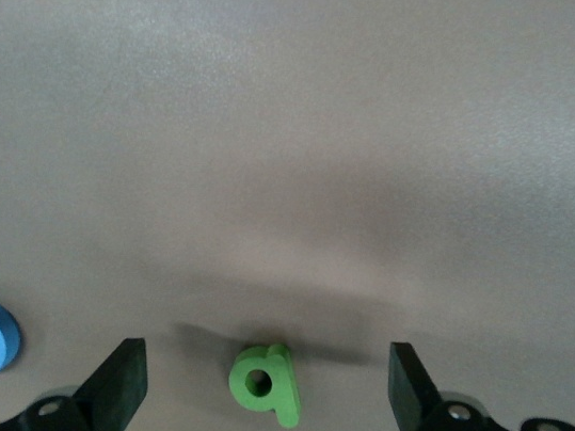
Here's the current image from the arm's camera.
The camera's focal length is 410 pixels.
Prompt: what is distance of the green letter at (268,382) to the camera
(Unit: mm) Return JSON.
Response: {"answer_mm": 168}

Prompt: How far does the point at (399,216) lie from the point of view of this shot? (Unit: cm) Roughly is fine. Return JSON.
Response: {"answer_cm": 15}

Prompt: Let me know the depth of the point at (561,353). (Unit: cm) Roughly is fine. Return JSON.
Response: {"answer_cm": 16}

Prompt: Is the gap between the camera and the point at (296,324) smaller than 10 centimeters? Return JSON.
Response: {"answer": false}

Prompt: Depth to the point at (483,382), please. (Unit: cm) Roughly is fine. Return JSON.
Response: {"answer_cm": 16}

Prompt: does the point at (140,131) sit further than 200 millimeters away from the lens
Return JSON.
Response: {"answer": false}

